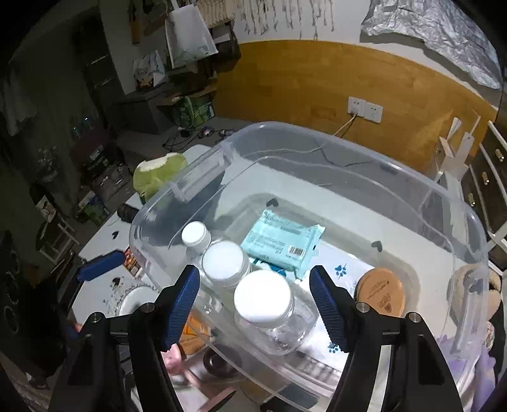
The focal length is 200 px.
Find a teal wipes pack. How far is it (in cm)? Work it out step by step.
Location: (279, 241)
Opposite edges: (253, 225), (313, 253)
Span in the image = √((313 - 253)² + (253 - 225)²) = 66 px
Physical span ≈ 12.4 cm
Depth = focal length × physical span / span in the image = 200 × 12.4 / 66 = 37.6 cm
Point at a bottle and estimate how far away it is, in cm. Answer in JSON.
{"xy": [275, 313], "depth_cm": 9.0}
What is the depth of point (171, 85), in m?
1.175
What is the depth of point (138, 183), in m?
0.433
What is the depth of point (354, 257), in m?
0.329
